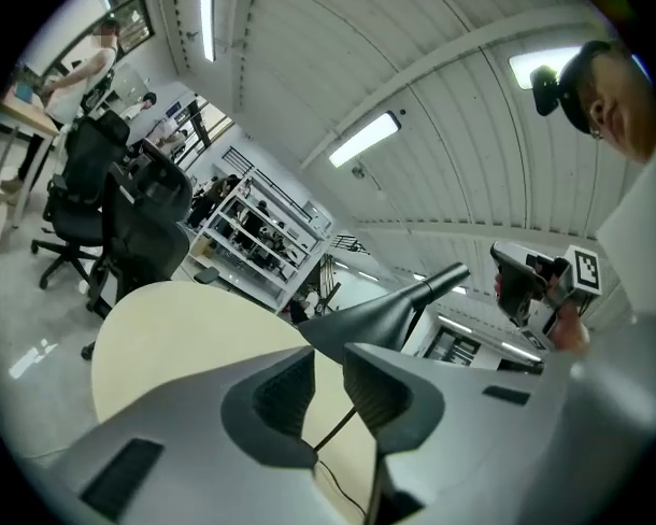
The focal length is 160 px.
What's the distance from my viewpoint to the point at (236, 193)?
2.38 meters

Is it the point at (444, 357) or the point at (255, 318) that's farther from the camera?
The point at (444, 357)

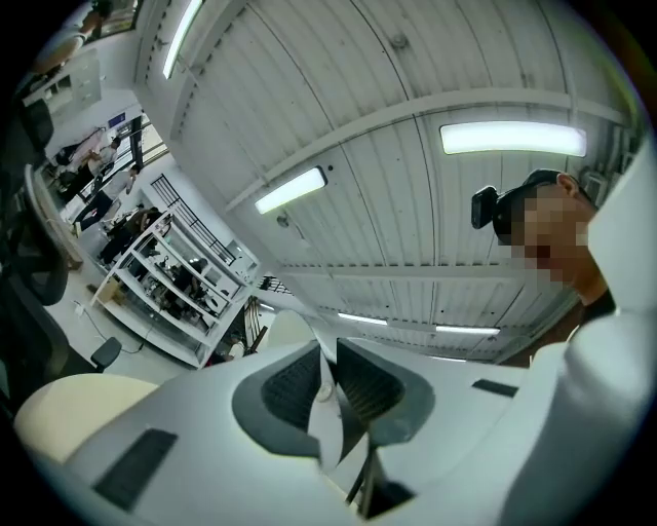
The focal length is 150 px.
What's the distance from my viewpoint to the point at (373, 156)?
1.33 meters

Is it the point at (387, 254) or the point at (358, 211) that's farther from the camera?
The point at (387, 254)

